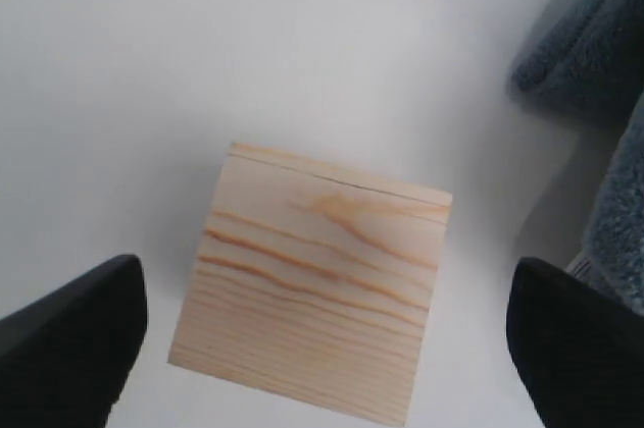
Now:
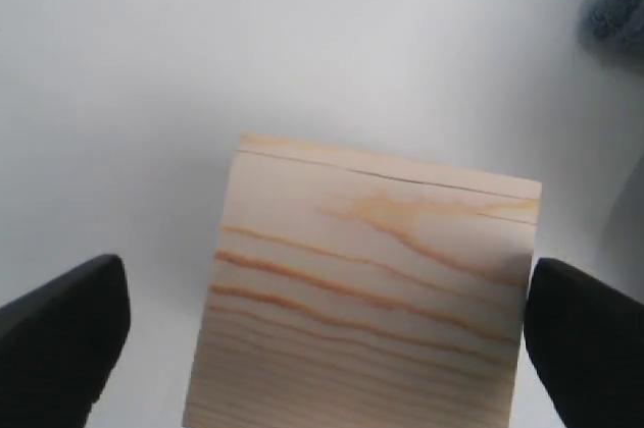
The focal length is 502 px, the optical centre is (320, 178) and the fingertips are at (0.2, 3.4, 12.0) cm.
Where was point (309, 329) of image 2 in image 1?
[272, 292]
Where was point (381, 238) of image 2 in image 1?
[333, 228]
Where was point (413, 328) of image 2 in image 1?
[350, 294]
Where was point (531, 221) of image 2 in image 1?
[443, 222]
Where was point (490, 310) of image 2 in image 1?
[408, 284]
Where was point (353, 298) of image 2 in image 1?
[307, 270]
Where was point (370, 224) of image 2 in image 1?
[326, 217]
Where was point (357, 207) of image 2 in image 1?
[317, 203]
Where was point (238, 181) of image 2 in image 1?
[227, 177]
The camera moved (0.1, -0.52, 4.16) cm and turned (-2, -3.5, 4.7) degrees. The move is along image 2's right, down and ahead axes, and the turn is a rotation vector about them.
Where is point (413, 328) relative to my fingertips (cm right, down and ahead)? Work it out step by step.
Same point in image 1: (350, 294)
Lens distortion: small
Corrected for the turn = (350, 294) rotated by (2, 3.5, -4.7) degrees = (389, 272)
Disparity in y = 272 − 328 = -56 px
Pixels from centre = 272 − 178 = 94 px
Depth = (focal length × move down − pixels from centre × move ahead) / disparity = (502 × (-0.52) − 94 × 4.16) / (-56) = (-261.04 − 391.04) / (-56) = -652.08 / (-56) = 11.6 cm
Right of the camera = (x − centre x) × depth / focal length = (413 − 320) × 11.6 / 502 = 2.1 cm
Down from the camera = (y − centre y) × depth / focal length = (328 − 178) × 11.6 / 502 = 3.5 cm
From the fingertips = (right, down, depth) − fingertips = (2.1, 3.5, 11.6) − (0.2, 3.4, 12.0) = (1.9, 0.1, -0.4) cm
Between the fingers? yes
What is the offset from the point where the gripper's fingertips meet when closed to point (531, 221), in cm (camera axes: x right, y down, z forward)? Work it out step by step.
Same point in image 1: (443, 222)
Lens distortion: small
Corrected for the turn = (443, 222) rotated by (2, 3.5, -4.7) degrees = (478, 193)
Disparity in x = 478 − 531 = -53 px
Pixels from centre = 478 − 320 = 158 px
Depth = (focal length × move right − pixels from centre × move ahead) / disparity = (502 × 0.1 − 158 × 4.16) / (-53) = (50.2 − 657.28) / (-53) = -607.08 / (-53) = 11.5 cm
Right of the camera = (x − centre x) × depth / focal length = (531 − 320) × 11.5 / 502 = 4.8 cm
Down from the camera = (y − centre y) × depth / focal length = (221 − 178) × 11.5 / 502 = 1.0 cm
From the fingertips = (right, down, depth) − fingertips = (4.8, 1.0, 11.5) − (0.2, 3.4, 12.0) = (4.6, -2.4, -0.5) cm
Between the fingers? no
